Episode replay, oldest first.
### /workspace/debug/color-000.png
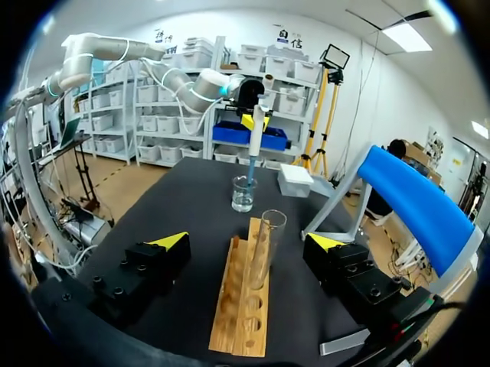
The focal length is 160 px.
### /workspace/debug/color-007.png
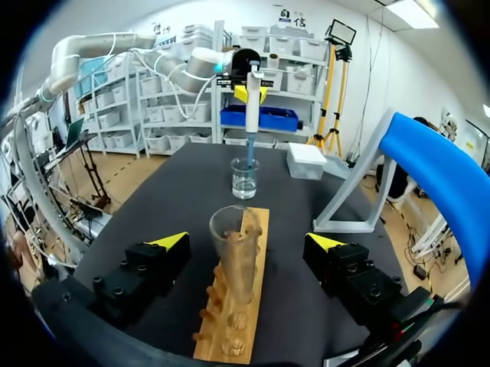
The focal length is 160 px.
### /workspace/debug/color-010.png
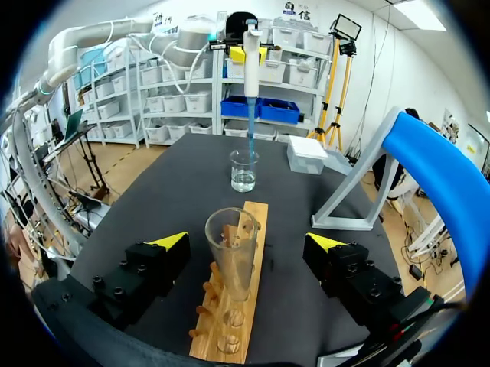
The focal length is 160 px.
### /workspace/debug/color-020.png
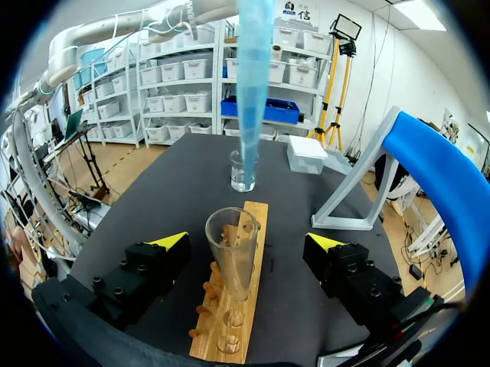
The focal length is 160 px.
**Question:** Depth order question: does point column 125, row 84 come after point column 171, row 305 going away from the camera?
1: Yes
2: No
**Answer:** 1

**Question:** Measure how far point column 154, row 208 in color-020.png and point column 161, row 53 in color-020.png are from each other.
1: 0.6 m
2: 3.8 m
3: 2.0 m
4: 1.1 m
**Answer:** 3

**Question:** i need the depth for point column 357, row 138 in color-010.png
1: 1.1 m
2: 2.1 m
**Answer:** 2

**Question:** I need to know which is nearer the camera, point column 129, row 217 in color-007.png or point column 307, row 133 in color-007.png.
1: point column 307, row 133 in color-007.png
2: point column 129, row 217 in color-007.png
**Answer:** 2

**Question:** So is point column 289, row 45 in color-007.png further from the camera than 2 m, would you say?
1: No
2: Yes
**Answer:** 1

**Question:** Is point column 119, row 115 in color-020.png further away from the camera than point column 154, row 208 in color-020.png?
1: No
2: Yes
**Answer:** 2

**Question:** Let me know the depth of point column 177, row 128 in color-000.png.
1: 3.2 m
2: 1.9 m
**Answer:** 2

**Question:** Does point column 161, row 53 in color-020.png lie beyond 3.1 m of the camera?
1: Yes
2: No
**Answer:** 2

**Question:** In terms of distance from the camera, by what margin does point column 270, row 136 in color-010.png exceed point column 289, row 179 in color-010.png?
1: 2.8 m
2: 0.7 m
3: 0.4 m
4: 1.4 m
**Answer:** 4

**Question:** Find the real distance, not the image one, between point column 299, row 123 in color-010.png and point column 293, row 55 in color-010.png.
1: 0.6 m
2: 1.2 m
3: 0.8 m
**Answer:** 3

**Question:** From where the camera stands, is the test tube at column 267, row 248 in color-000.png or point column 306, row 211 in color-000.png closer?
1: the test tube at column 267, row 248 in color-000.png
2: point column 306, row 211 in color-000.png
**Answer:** 1

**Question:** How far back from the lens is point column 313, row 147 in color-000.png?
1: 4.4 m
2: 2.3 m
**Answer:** 2

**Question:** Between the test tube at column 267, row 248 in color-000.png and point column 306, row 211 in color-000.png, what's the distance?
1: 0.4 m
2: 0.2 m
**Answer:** 1

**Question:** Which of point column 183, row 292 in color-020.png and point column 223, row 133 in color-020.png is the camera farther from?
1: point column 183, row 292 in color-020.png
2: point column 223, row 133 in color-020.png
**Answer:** 2

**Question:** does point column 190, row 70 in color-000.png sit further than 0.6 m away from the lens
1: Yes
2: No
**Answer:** 1

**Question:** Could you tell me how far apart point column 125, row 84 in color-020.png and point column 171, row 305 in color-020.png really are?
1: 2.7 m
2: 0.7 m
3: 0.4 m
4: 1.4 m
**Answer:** 1

